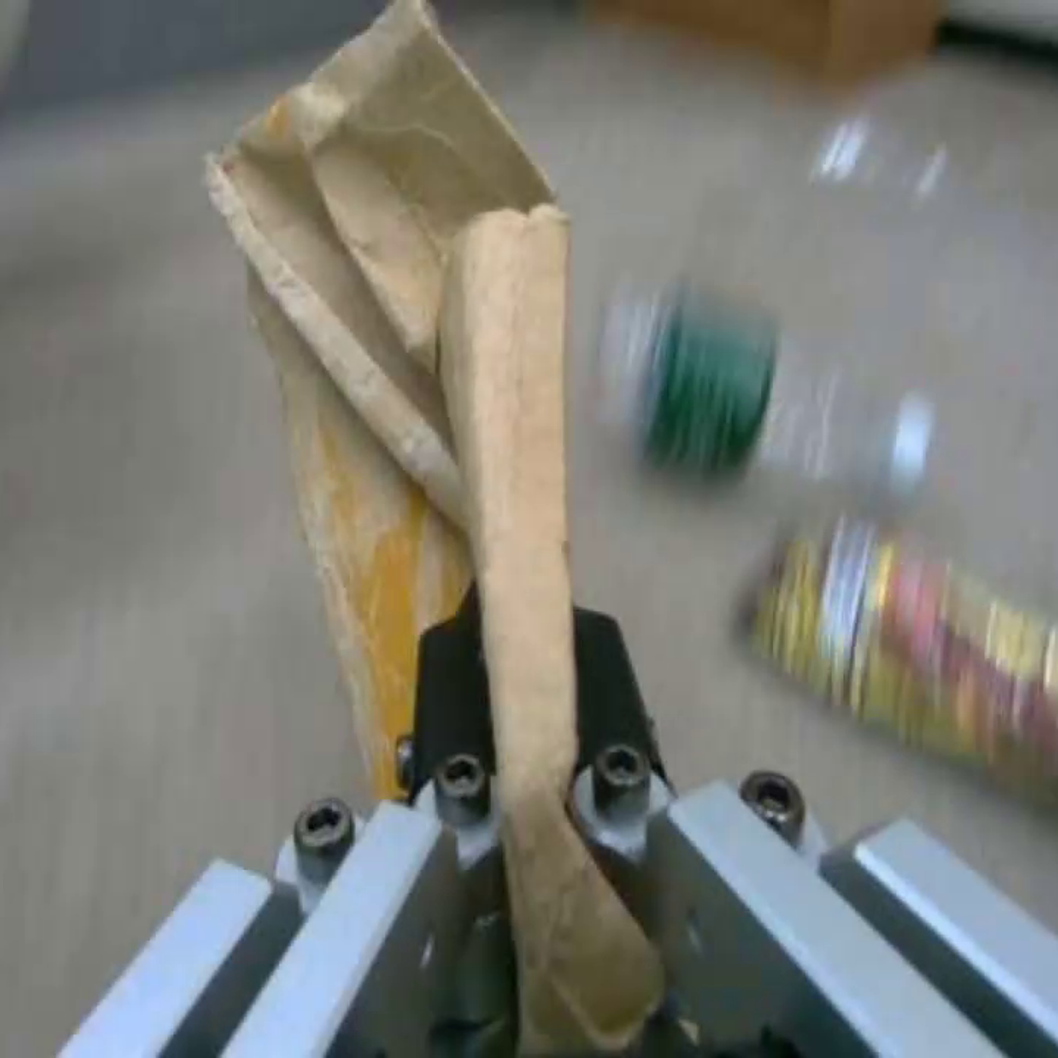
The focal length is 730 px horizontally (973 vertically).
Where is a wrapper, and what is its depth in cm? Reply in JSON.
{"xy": [904, 641], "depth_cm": 30.2}
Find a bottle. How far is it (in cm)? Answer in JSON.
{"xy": [703, 387], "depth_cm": 36.0}
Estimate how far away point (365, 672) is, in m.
0.15
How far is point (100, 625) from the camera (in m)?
0.31
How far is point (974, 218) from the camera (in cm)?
65.1
